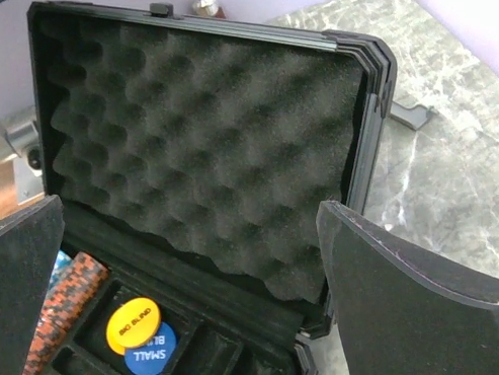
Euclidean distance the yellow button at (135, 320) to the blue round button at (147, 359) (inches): 1.5
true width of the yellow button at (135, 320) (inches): 1.9
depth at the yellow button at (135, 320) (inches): 16.0
